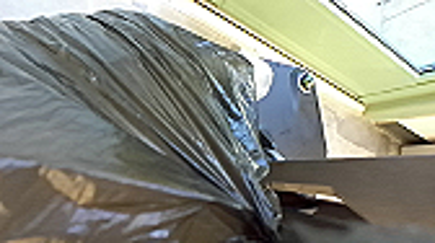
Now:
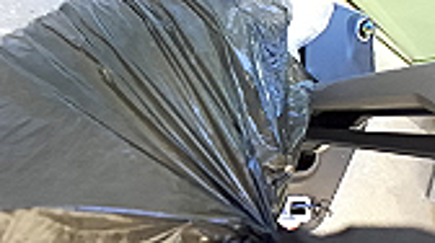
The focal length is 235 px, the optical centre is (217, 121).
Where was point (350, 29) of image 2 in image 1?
[293, 83]
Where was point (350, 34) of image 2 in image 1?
[294, 88]
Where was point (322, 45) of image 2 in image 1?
[269, 101]
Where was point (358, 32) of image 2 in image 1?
[300, 85]
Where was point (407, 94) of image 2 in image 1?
[334, 187]
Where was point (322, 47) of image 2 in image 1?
[270, 104]
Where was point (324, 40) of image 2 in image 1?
[271, 96]
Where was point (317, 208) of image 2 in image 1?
out of view
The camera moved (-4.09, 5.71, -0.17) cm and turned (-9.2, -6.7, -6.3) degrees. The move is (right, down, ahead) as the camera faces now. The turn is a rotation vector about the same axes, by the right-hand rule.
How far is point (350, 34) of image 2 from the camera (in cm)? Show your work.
Same point in image 1: (294, 88)
Lens distortion: small
With the camera's turn undone = (294, 88) rotated by (9.2, 6.7, 6.3) degrees = (335, 57)
Disparity in y = 57 - 34 = 23 px
Pixels from centre = 57 - 121 = -64 px
Depth = (focal length * move down - pixels from centre * move ahead) / disparity = (235 * 5.71 - (-64) * (-0.17)) / 23 = (1341.85 - 10.88) / 23 = 1330.97 / 23 = 57.9 cm
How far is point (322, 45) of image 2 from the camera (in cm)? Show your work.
Same point in image 1: (269, 101)
Lens distortion: small
With the camera's turn undone = (269, 101) rotated by (9.2, 6.7, 6.3) degrees = (305, 69)
Disparity in y = 69 - 45 = 24 px
Pixels from centre = 69 - 121 = -52 px
Depth = (focal length * move down - pixels from centre * move ahead) / disparity = (235 * 5.71 - (-52) * (-0.17)) / 24 = (1341.85 - 8.84) / 24 = 1333.01 / 24 = 55.5 cm
